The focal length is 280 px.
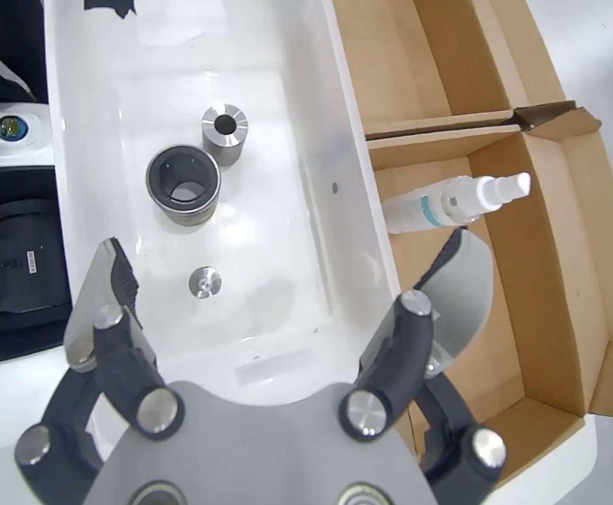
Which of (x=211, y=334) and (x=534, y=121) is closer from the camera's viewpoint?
(x=211, y=334)

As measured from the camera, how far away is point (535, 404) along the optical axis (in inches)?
13.84

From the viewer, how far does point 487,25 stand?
11.63 inches

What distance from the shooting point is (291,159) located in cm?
28.1

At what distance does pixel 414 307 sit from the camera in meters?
0.089

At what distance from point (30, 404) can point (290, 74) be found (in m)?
0.604

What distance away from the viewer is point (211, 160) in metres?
0.187

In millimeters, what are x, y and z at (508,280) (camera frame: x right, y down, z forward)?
(240, 33, 354)

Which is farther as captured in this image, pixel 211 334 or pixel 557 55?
pixel 557 55

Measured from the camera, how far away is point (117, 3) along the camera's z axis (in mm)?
156

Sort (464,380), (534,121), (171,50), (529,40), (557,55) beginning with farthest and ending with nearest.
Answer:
(557,55)
(529,40)
(464,380)
(534,121)
(171,50)

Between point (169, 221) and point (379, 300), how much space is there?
19.1 cm

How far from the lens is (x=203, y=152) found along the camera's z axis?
0.185m

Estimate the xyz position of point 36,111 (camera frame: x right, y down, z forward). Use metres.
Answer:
(-0.460, -0.237, 0.381)

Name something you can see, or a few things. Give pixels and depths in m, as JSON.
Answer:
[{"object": "spray bottle", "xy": [452, 205], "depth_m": 0.221}, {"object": "small silver disc", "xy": [205, 282], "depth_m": 0.252}, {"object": "silver cylinder", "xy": [223, 137], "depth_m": 0.209}, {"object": "bin wall", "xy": [353, 116], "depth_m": 0.196}]

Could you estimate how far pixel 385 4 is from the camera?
12.80 inches

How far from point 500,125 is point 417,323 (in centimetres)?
31.6

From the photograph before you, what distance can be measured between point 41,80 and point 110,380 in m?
0.772
